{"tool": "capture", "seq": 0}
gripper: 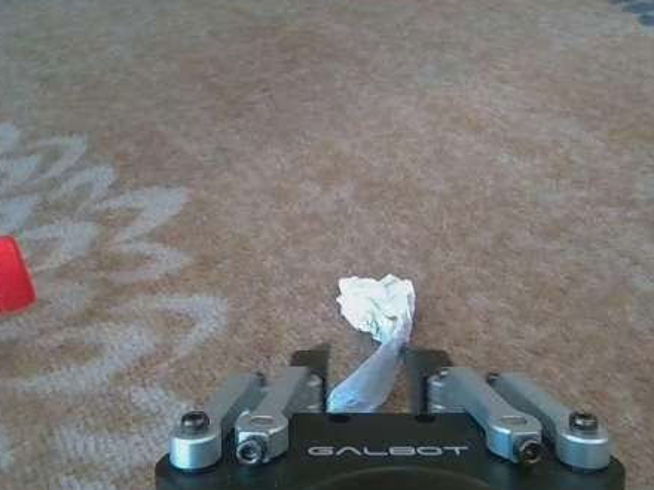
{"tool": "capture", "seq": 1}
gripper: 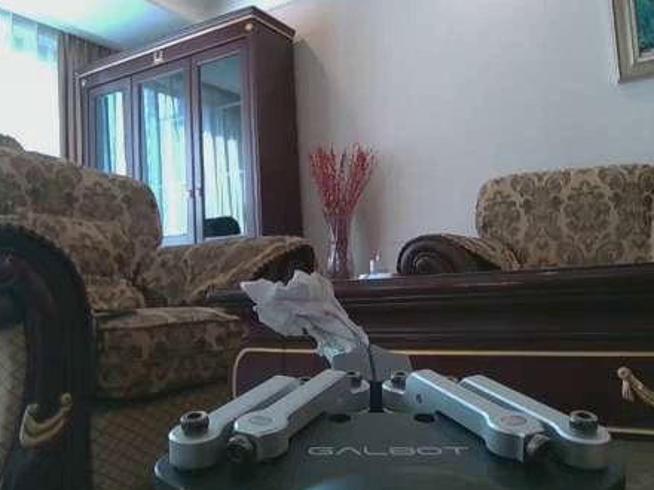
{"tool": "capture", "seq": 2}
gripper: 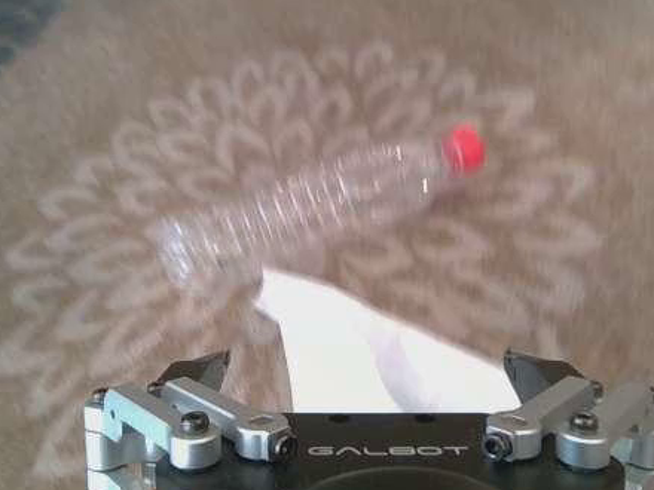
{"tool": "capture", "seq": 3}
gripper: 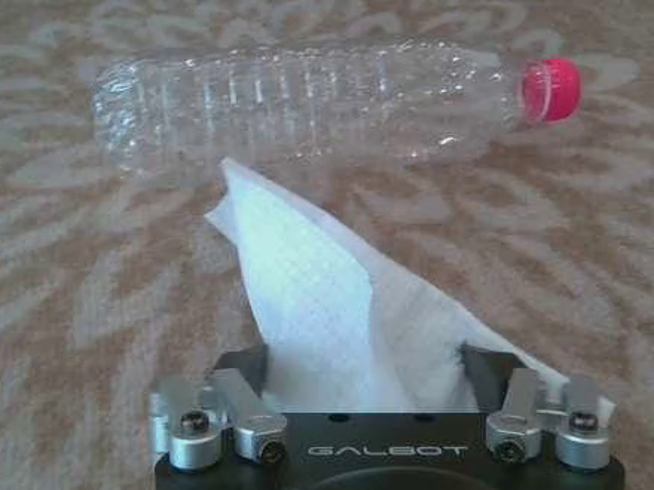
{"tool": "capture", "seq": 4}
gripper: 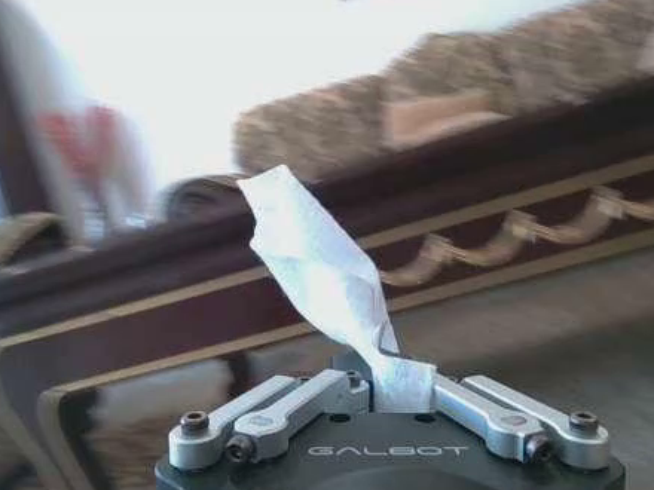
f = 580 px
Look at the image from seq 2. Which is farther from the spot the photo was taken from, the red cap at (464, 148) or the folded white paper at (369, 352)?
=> the red cap
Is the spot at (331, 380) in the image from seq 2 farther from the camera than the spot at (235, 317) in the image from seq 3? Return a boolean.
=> true
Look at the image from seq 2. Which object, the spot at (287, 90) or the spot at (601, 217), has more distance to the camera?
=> the spot at (287, 90)
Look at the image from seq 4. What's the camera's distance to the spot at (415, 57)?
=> around 2.462 metres
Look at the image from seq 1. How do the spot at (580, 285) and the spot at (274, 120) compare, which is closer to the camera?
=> the spot at (580, 285)
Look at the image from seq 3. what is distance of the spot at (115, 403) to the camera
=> around 0.214 metres
